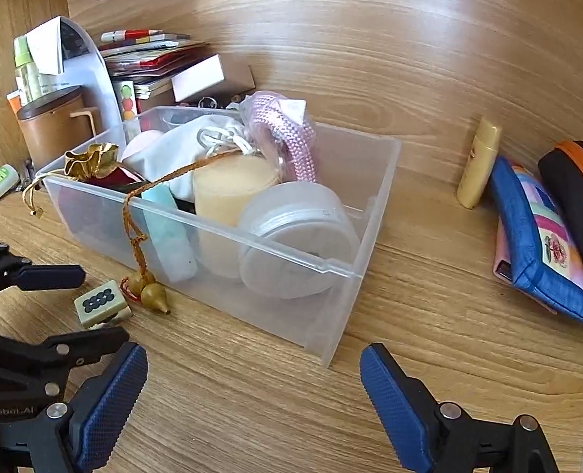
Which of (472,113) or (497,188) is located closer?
(497,188)

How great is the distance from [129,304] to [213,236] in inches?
3.93

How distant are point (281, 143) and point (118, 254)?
0.471ft

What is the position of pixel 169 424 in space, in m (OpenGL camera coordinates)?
(-0.061, -0.096, -0.127)

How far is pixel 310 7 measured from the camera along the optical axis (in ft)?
0.911

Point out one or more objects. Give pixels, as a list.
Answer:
- blue fabric pouch (539,241)

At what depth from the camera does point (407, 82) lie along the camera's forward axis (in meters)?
0.297

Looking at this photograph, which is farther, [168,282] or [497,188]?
[497,188]

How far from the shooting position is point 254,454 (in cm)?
12.1

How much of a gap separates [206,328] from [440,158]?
32.0 cm

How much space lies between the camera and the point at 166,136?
213mm

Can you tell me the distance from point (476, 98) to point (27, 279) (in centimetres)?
44.3

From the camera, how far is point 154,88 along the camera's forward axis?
29.6cm

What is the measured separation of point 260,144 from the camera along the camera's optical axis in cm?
16.7

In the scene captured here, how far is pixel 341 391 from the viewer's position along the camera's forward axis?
0.151 metres

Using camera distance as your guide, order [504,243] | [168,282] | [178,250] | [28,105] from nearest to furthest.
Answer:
[178,250] → [168,282] → [504,243] → [28,105]

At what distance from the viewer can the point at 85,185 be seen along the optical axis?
0.535 ft

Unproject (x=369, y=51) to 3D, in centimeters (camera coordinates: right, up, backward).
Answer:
(9.3, 20.8, -29.1)
